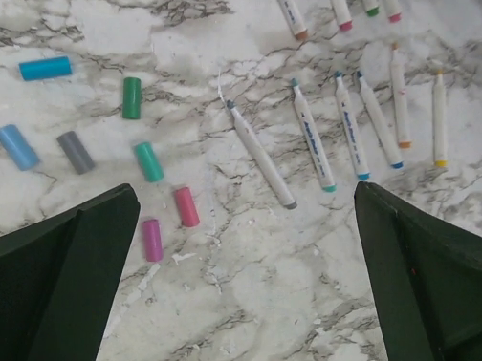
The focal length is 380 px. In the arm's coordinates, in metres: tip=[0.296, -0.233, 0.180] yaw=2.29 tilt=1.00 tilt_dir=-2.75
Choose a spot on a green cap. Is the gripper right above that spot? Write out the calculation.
Green cap: at (146, 158)
Where the gripper would land: (161, 178)
Gap right in the picture ≈ -0.012 m
Gap up in the picture ≈ 0.016 m
Picture right, in the arm's axes = (cos(yaw), sin(yaw)) = (cos(2.29), sin(2.29)) = (-0.659, 0.752)
Picture up, in the arm's axes = (-sin(yaw), cos(yaw)) = (-0.752, -0.659)
Move = gap right * picture right + gap up * picture up = -0.012 * (-0.659, 0.752) + 0.016 * (-0.752, -0.659) = (-0.004, -0.020) m
Goal = tip + move = (0.296, -0.233) + (-0.004, -0.020) = (0.292, -0.253) m
Distance to move = sqrt((-0.004)^2 + (-0.020)^2) = 0.02040 m
Lined up (within 0.02 m)? 0.02040 >= 0.02, so no
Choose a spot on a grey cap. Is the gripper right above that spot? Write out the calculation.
Grey cap: at (78, 156)
Where the gripper would land: (161, 178)
Gap right in the picture ≈ -0.059 m
Gap up in the picture ≈ 0.017 m
Picture right, in the arm's axes = (cos(yaw), sin(yaw)) = (cos(2.29), sin(2.29)) = (-0.659, 0.752)
Picture up, in the arm's axes = (-sin(yaw), cos(yaw)) = (-0.752, -0.659)
Move = gap right * picture right + gap up * picture up = -0.059 * (-0.659, 0.752) + 0.017 * (-0.752, -0.659) = (0.026, -0.056) m
Goal = tip + move = (0.296, -0.233) + (0.026, -0.056) = (0.322, -0.289) m
Distance to move = sqrt(0.026^2 + (-0.056)^2) = 0.062 m
Lined up (within 0.02 m)? 0.062 >= 0.02, so no
